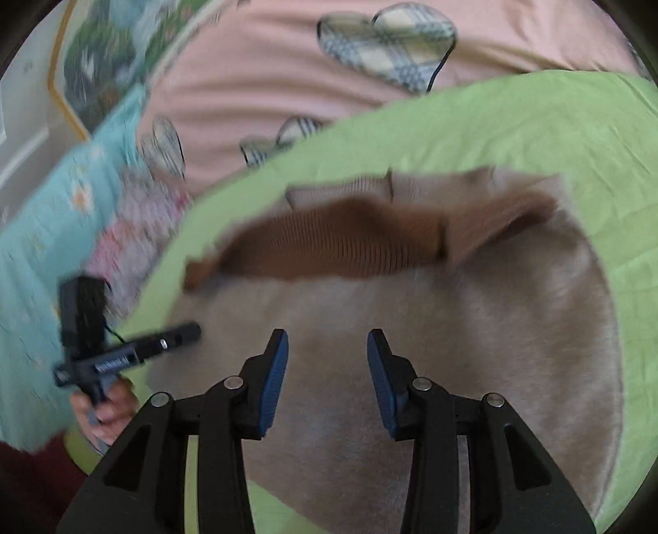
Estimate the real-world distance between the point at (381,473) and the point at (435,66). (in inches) Roughly 18.4 in.
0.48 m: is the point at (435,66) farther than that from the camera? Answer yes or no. No.
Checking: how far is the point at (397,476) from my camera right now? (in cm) 9.5 cm.
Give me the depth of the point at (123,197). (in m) The camera is 0.542 m from the point at (123,197).
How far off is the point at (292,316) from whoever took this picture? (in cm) 21.3 cm or so.
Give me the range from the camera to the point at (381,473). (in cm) Its depth is about 10.1 cm.
